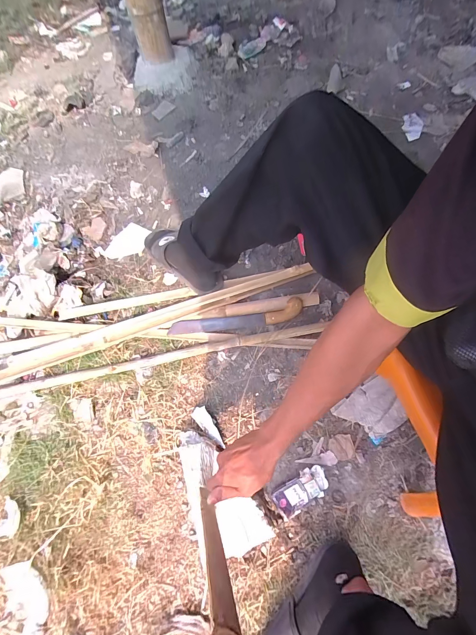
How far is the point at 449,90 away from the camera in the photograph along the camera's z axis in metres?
1.013

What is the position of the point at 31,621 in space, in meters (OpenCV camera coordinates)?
(-0.379, 0.559, 0.536)

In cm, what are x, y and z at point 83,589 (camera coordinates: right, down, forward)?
(-28.6, 50.6, 54.3)

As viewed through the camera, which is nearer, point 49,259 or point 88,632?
point 88,632

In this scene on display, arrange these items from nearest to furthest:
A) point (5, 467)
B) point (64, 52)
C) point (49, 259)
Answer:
point (5, 467) < point (49, 259) < point (64, 52)

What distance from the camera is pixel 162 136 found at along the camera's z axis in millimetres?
991

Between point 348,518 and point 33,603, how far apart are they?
0.613 metres

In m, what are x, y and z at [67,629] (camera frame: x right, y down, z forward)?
(-0.303, 0.555, 0.519)

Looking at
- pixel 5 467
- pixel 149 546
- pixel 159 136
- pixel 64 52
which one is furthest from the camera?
pixel 64 52

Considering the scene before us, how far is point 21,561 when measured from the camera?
0.563 m

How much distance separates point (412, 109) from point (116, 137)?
3.297 feet

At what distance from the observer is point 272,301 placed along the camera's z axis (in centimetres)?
72.1

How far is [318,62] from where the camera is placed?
1106mm

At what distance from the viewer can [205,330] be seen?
2.353ft

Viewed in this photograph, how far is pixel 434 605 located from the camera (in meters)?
0.524

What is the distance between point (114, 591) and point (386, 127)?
4.595ft

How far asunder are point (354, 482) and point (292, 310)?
1.250ft

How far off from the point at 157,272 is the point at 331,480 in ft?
2.106

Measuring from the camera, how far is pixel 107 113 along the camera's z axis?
1.091m

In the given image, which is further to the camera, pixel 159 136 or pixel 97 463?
pixel 159 136

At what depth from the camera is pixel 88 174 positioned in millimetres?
963

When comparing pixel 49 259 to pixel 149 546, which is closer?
pixel 149 546

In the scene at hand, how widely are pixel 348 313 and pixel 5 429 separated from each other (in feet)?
2.614
